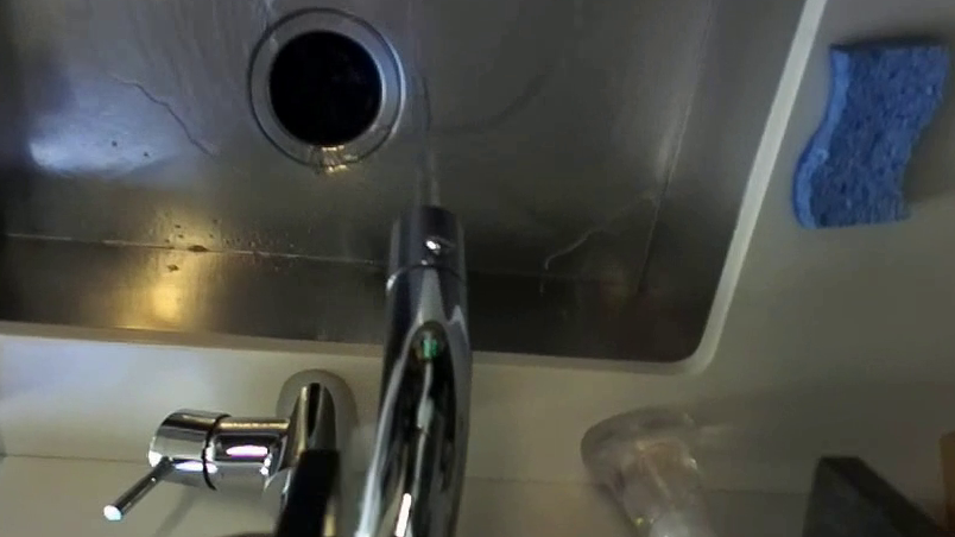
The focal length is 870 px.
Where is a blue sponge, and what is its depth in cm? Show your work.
Position in the image: (873, 137)
Edge pixels: (821, 117), (917, 145)
Apparent span = sqrt((917 - 821)^2 + (145 - 117)^2) = 100 px
Physical span: about 6.3 cm
Depth = focal length * physical span / apparent span = 870 * 6.3 / 100 = 54.8 cm
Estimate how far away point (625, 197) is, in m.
0.73
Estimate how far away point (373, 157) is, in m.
0.71
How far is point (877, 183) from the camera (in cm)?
53.6
